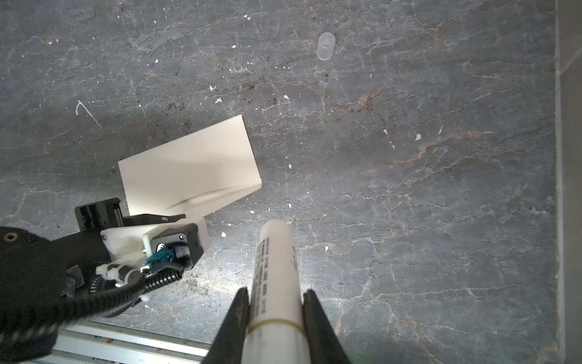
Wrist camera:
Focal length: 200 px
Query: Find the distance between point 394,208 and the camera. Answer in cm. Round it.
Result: 30 centimeters, roughly.
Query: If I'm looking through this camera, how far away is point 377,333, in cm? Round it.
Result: Depth: 28 centimeters.
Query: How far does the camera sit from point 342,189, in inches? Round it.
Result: Close to 12 inches.
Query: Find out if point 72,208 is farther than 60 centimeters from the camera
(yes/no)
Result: No.
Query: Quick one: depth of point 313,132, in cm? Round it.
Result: Somewhere near 32 centimeters.
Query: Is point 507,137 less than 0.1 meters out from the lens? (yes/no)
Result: No.
